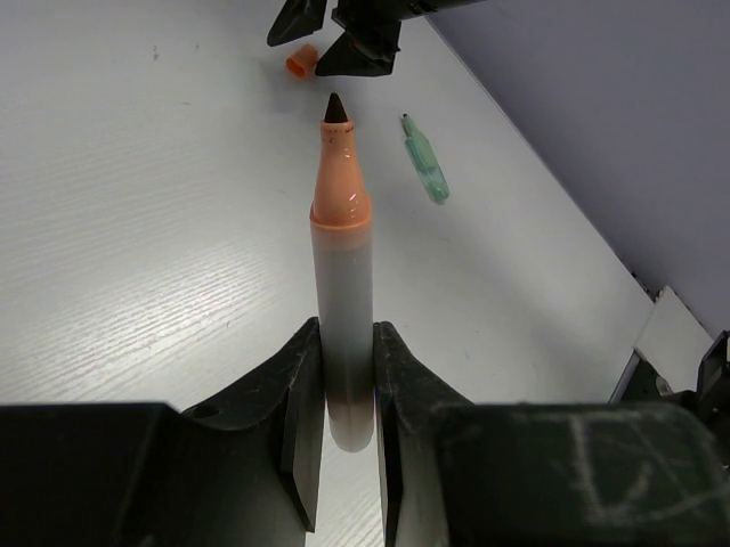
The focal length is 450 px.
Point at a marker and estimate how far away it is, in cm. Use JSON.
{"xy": [340, 215], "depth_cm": 9.7}
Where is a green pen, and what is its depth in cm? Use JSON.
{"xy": [419, 148], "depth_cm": 48.8}
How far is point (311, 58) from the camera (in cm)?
46.0
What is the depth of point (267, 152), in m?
0.385
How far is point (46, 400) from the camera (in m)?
0.230
